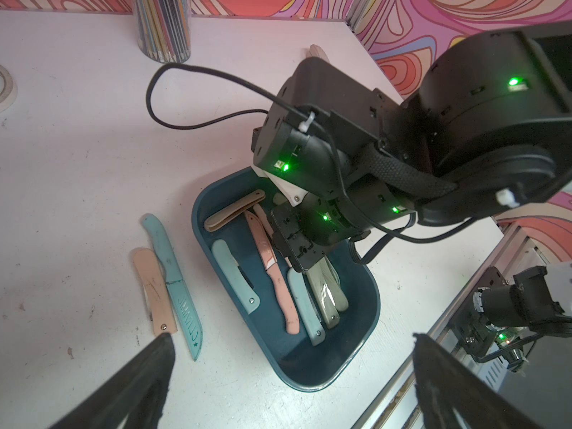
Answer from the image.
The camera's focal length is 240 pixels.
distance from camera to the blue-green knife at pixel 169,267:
0.282 meters
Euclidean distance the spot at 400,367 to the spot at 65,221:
0.461 meters
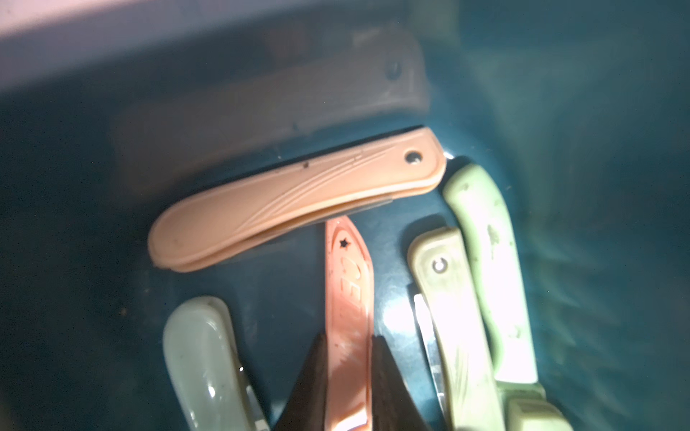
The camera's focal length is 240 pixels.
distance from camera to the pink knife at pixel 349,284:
0.088 meters
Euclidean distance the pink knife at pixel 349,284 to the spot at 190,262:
0.053 meters
